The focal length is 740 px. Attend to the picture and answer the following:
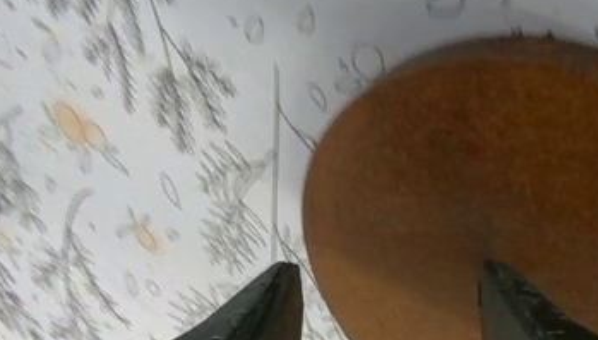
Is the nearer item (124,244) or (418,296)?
(418,296)

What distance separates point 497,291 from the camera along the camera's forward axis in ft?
0.409

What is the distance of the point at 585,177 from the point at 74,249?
7.82 inches

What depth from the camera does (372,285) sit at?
17.6 cm

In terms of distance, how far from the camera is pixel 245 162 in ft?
0.644

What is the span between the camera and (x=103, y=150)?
23.1 centimetres

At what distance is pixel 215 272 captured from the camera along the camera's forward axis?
0.757 ft

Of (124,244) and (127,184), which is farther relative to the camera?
(124,244)

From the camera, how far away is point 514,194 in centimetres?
13.8

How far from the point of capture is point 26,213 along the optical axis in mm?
280

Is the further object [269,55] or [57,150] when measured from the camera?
[57,150]

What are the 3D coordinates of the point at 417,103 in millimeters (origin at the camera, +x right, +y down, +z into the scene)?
(23, -13, 143)

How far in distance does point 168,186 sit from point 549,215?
0.395 feet

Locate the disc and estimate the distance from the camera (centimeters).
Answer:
[569, 232], 13.4 centimeters

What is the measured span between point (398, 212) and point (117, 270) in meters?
0.137

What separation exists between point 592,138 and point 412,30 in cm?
4.2

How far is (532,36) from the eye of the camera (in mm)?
131

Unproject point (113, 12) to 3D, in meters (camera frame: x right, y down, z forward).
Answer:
(-0.046, -0.040, 0.195)
